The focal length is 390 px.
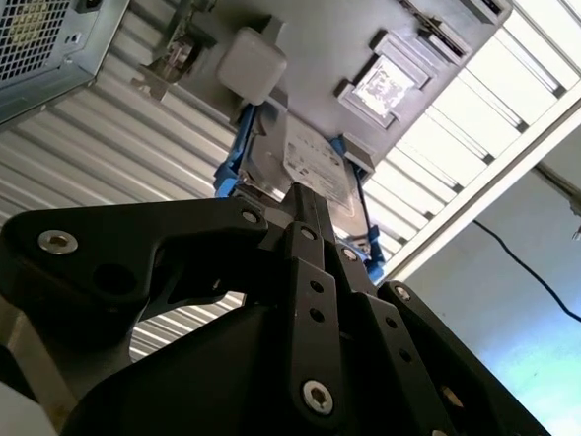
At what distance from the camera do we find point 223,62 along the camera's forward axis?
19.2 cm

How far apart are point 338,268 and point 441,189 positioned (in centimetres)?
31.4

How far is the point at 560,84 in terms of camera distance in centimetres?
33.5

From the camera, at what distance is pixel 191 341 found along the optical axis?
7.0cm

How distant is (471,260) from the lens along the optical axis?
1458 mm

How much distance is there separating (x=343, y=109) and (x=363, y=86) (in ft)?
0.092

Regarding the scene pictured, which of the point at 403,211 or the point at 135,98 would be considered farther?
the point at 403,211

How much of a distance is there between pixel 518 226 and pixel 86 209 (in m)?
1.538

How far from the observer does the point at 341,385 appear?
6.7cm

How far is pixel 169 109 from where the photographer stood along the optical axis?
13.76 inches

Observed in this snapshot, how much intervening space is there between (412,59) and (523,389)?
2.091 m

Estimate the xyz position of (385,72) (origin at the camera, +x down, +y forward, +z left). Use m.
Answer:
(-0.117, 0.313, -0.076)

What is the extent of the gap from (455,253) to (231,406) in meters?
1.514

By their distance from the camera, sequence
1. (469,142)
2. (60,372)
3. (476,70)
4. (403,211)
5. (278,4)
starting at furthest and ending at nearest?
(403,211) → (469,142) → (476,70) → (278,4) → (60,372)

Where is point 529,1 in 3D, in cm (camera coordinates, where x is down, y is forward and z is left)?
(-17.0, 30.2, -18.7)

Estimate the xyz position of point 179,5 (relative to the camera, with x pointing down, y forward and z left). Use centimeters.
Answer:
(-16.6, 30.1, 8.7)

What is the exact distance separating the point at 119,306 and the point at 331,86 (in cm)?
30.0

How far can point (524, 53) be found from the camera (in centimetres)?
32.2

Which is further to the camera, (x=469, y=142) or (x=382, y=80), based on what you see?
(x=469, y=142)

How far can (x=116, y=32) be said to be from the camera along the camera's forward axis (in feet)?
1.031

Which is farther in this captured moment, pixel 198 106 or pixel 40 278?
pixel 198 106

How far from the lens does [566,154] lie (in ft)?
4.019

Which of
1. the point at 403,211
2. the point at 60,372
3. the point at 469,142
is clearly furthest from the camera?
the point at 403,211
